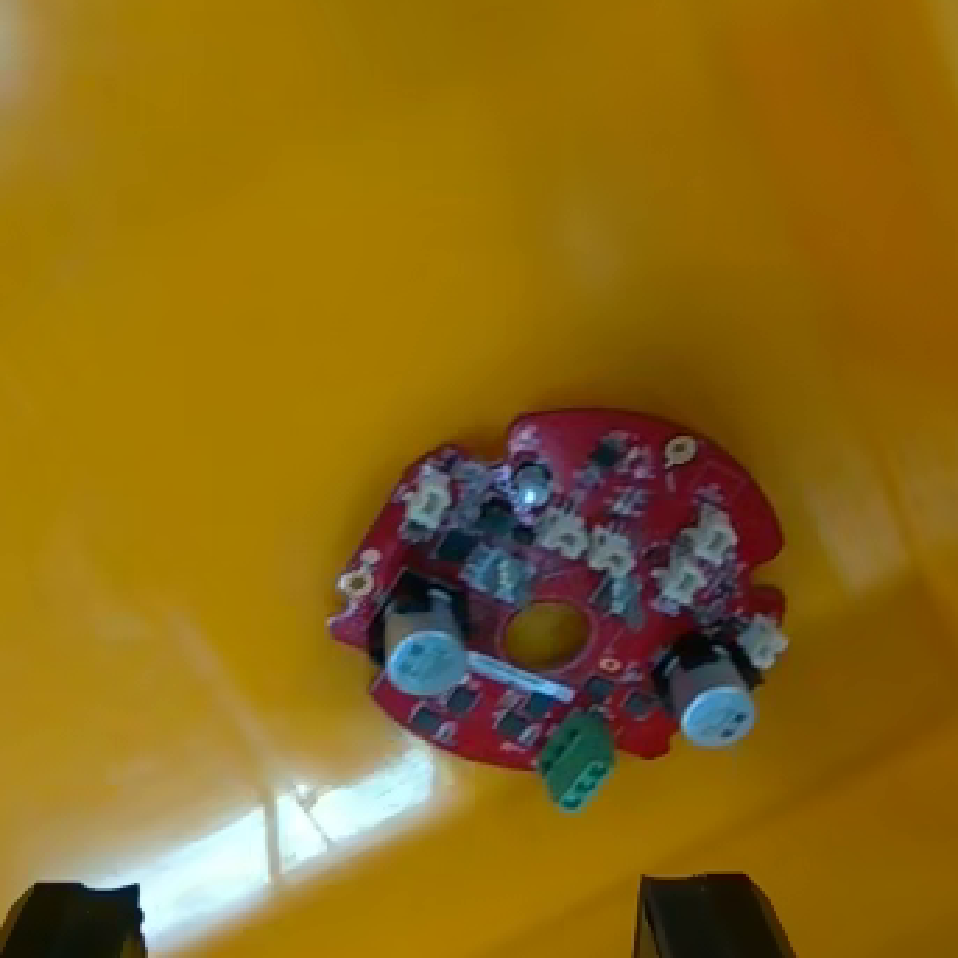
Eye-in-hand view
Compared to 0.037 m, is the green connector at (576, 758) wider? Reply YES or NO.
NO
